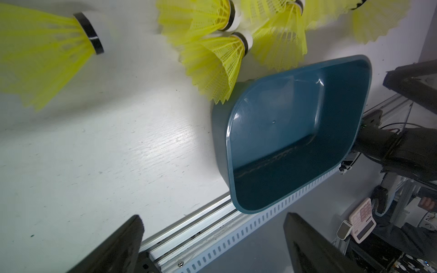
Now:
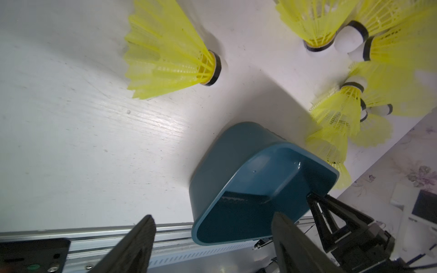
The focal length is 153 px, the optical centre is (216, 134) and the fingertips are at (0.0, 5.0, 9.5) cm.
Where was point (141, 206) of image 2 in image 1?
[176, 198]
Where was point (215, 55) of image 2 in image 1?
[77, 15]
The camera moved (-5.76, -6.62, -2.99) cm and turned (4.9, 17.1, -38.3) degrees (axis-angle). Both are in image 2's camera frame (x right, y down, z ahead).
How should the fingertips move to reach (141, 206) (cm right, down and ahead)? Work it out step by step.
Same point in image 1: (176, 198)
Lens distortion: small
Corrected for the turn = (176, 198) rotated by (-4.9, -17.1, 38.3) degrees = (77, 162)
Parallax in x = 77 − 141 = -64 px
Pixels from centre = 77 − 216 = -139 px
Depth = (focal length × move right − pixels from centre × move ahead) ÷ parallax = (153 × (-5.76) − (-139) × (-2.99)) ÷ (-64) = (-881.28 − 415.61) ÷ (-64) = -1296.89 ÷ (-64) = 20.3 cm
Right of the camera ≈ -9.9 cm
Down from the camera ≈ 9.0 cm
Offset = (right, down, depth) − fingertips = (-9.9, 9.0, 20.3) − (0.0, 5.0, 9.5) = (-9.9, 4.0, 10.8) cm
Between the fingers? no
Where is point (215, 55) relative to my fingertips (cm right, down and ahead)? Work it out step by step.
Same point in image 1: (77, 15)
Lens distortion: small
Corrected for the turn = (77, 15) rotated by (-4.9, -17.1, 38.3) degrees = (126, -76)
Parallax in y = -76 − 55 = -131 px
Pixels from centre = -76 − 134 = -210 px
Depth = (focal length × move down − pixels from centre × move ahead) ÷ parallax = (153 × (-6.62) − (-210) × (-2.99)) ÷ (-131) = (-1012.86 − 627.9) ÷ (-131) = -1640.76 ÷ (-131) = 12.5 cm
Right of the camera ≈ 0.0 cm
Down from the camera ≈ -6.1 cm
Offset = (right, down, depth) − fingertips = (0.0, -6.1, 12.5) − (0.0, 5.0, 9.5) = (0.0, -11.1, 3.0) cm
Between the fingers? no
